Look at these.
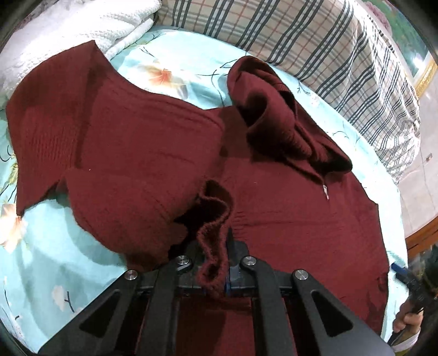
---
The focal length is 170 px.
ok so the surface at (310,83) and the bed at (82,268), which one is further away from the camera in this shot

Out of the surface at (310,83) and the bed at (82,268), the one further from the camera is the surface at (310,83).

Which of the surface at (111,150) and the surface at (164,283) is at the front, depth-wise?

Of the surface at (164,283) and the surface at (111,150), the one nearer the lens is the surface at (164,283).

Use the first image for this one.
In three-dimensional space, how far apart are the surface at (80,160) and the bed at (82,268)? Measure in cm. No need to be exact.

From the surface at (80,160) to the bed at (82,268) it is 8 cm.

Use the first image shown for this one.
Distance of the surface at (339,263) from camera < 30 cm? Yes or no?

Yes

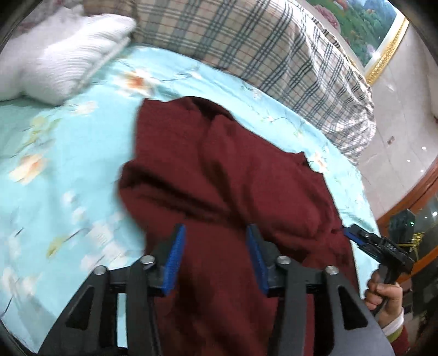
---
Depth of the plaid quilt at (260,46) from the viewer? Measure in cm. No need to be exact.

Looking through the camera, the plaid quilt at (260,46) is about 35 cm away.

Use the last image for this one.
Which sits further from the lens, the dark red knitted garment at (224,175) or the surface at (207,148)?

Comparing the dark red knitted garment at (224,175) and the surface at (207,148), the more distant object is the surface at (207,148).

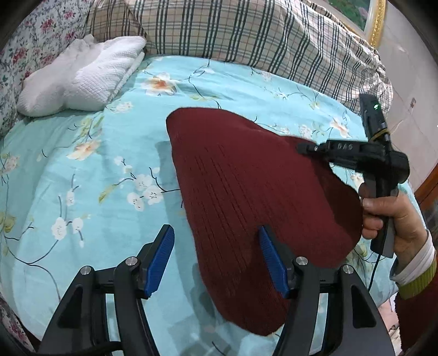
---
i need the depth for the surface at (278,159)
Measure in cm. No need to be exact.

The z-distance from the camera to the surface at (278,159) is 17 cm.

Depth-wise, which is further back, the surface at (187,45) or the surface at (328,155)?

Out of the surface at (187,45) and the surface at (328,155), the one further from the camera is the surface at (187,45).

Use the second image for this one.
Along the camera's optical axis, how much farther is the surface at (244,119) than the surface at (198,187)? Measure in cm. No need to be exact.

Subtracting the depth of the surface at (198,187) from that of the surface at (244,119) gives 19 cm.

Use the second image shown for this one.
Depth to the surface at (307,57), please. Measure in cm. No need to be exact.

The distance between the lens and the surface at (307,57) is 36 cm.

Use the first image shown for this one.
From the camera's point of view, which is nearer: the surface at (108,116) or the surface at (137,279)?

Measured from the camera, the closer of the surface at (108,116) and the surface at (137,279) is the surface at (137,279).

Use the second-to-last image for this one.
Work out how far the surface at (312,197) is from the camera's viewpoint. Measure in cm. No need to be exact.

The camera sees the surface at (312,197) at a depth of 27 cm.

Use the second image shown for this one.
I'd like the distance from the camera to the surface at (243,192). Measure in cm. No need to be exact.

The z-distance from the camera to the surface at (243,192) is 21 cm.

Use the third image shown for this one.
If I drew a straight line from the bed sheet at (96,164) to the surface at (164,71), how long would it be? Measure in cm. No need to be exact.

The surface at (164,71) lies at a distance from the bed sheet at (96,164) of about 34 cm.

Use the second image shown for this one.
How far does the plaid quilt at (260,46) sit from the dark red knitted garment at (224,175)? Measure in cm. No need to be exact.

The distance from the dark red knitted garment at (224,175) to the plaid quilt at (260,46) is 42 cm.

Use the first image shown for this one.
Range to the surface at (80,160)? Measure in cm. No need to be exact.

The depth at the surface at (80,160) is 10 cm.

